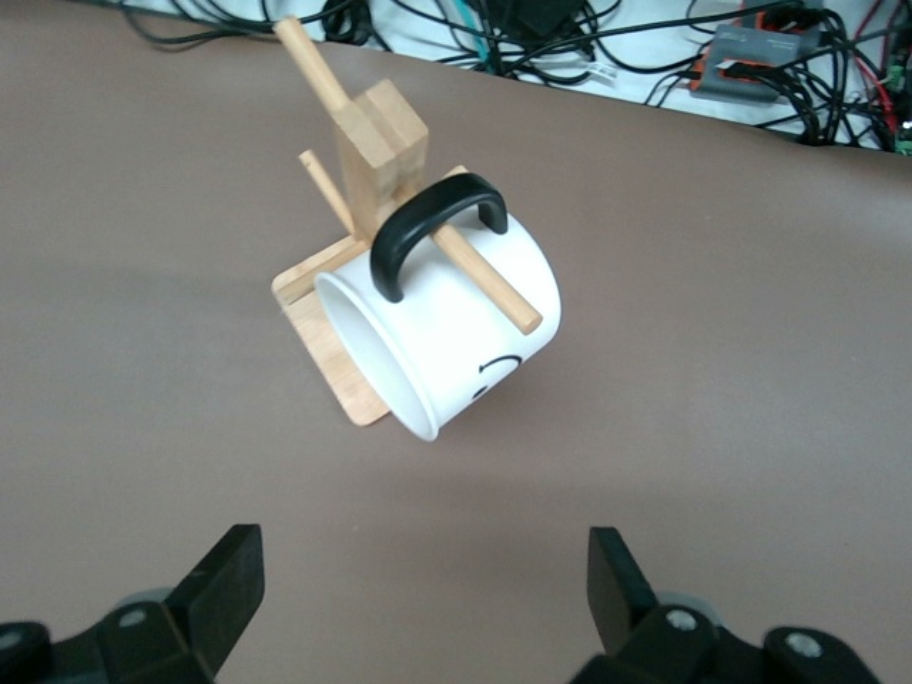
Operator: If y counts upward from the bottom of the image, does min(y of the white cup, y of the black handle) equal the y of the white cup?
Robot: yes
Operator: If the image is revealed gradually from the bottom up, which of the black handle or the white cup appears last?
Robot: the black handle
